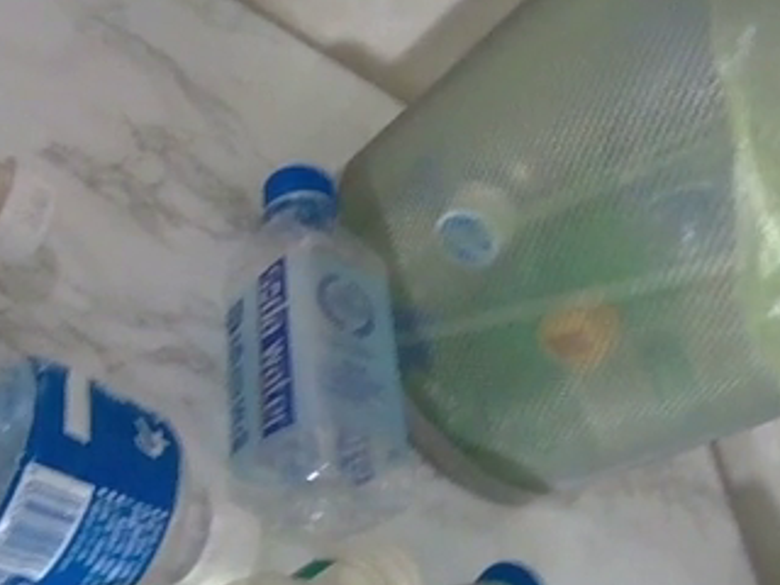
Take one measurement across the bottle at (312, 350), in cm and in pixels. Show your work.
True size ≈ 6.3 cm
Endpoints: (230, 356), (393, 345)
Size in the image = √((393 − 230)² + (356 − 345)²) = 163 px
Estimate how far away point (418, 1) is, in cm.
56.0
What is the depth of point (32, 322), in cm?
33.2
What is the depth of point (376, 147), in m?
0.47
